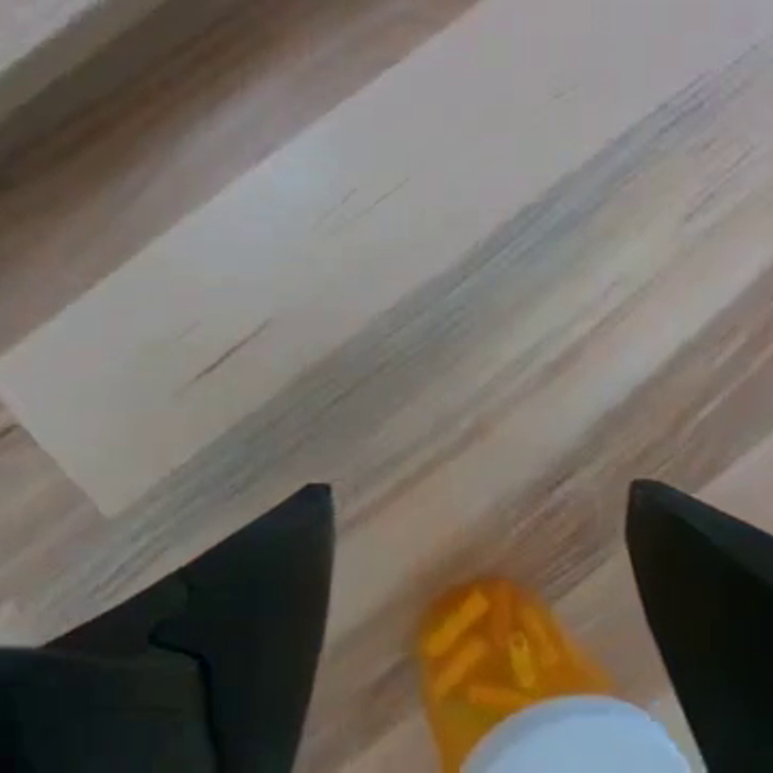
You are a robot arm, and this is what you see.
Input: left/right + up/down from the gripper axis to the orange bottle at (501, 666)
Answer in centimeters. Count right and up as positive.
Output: (0.8, -5.2)
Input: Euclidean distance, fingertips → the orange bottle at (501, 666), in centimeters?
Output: 5.9
